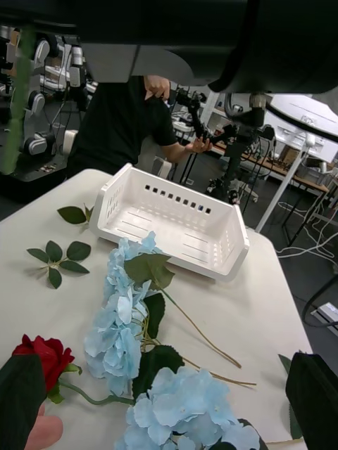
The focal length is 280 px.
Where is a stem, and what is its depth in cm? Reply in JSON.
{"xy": [110, 399], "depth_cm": 36.4}
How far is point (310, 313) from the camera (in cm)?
201.2
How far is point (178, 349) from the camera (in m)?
0.472
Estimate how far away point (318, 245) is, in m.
3.178
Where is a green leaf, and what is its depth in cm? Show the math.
Pixel: (149, 364)
Edge pixels: (133, 380), (176, 351)
Apparent size = √((176 - 133)² + (380 - 351)²) = 52 px
Physical size ≈ 7.1 cm
Distance = focal length × physical size / apparent size = 280 × 7.1 / 52 = 38.2 cm
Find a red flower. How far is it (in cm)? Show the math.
Pixel: (53, 358)
Edge pixels: (22, 341), (61, 372)
Apparent size = √((61 - 22)² + (372 - 341)²) = 50 px
Physical size ≈ 6.3 cm
Distance = focal length × physical size / apparent size = 280 × 6.3 / 50 = 35.3 cm
